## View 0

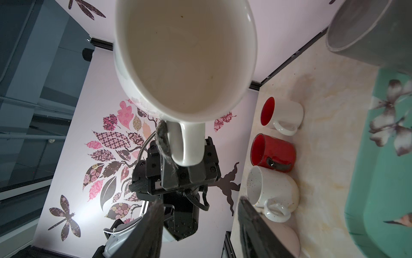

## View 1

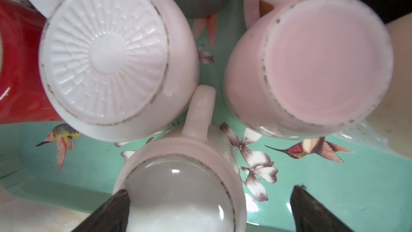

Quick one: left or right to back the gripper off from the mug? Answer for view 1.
Right
